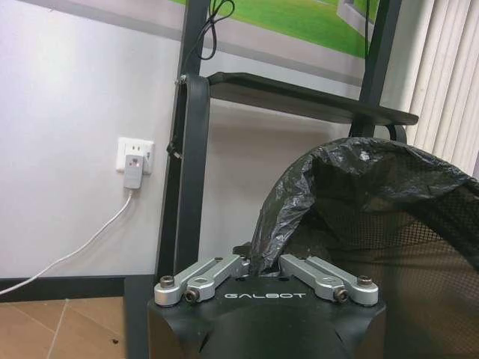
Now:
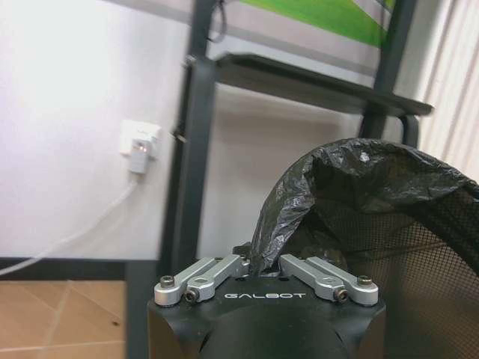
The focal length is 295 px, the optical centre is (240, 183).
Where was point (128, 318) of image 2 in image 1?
[128, 335]
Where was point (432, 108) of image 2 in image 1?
[418, 117]
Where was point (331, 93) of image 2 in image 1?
[320, 106]
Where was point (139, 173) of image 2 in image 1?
[134, 189]
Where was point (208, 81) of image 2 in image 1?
[201, 99]
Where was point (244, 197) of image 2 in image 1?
[239, 208]
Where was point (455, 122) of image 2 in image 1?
[440, 128]
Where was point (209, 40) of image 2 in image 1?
[201, 59]
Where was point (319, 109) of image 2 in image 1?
[309, 120]
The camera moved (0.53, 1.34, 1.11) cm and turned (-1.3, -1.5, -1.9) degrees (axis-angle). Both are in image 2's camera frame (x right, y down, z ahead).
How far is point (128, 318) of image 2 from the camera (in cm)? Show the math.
Match in image 1: (128, 335)
Lens distortion: small
Corrected for the turn = (128, 335) rotated by (1.3, 1.5, 1.9) degrees = (133, 322)
Disparity in x = 133 - 128 = 5 px, too small to triangulate
Depth ~ 54.9 cm
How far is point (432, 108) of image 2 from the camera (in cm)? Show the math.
Match in image 1: (418, 117)
Lens distortion: small
Corrected for the turn = (418, 117) rotated by (1.3, 1.5, 1.9) degrees = (432, 115)
Disparity in y = 115 - 108 = 7 px, too small to triangulate
Depth ~ 62.9 cm
